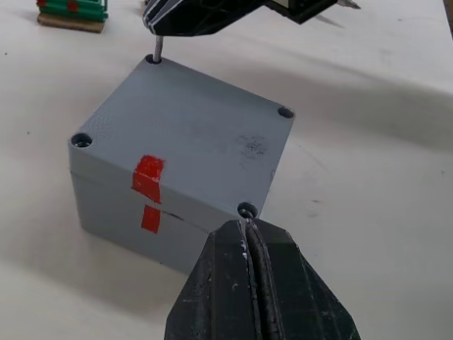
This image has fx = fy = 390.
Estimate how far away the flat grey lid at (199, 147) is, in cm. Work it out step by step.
Physical size ≈ 7.4 cm
Opposite edges: (100, 107), (272, 176)
Size in the image = sqrt((272 - 100)^2 + (176 - 107)^2) = 185 px
Distance = focal length * physical size / size in the image = 390 * 7.4 / 185 = 15.6 cm
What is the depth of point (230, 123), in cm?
16.5
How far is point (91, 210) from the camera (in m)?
0.166
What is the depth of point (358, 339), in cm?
6.2
